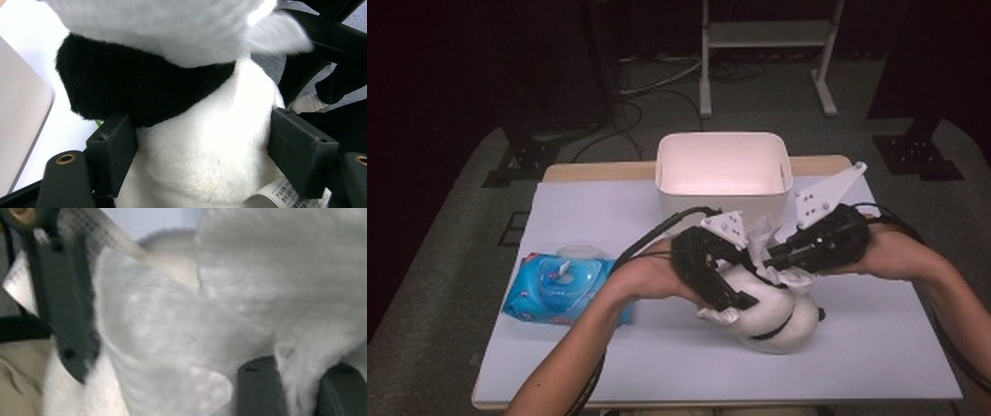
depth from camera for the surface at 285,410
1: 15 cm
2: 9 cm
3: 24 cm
2
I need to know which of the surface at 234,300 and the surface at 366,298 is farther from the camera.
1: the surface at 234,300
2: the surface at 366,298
1
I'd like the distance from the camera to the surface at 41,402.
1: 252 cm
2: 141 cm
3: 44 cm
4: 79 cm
3
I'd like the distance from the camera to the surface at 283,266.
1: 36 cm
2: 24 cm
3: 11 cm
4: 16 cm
3
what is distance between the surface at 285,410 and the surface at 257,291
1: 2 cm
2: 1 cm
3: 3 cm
3
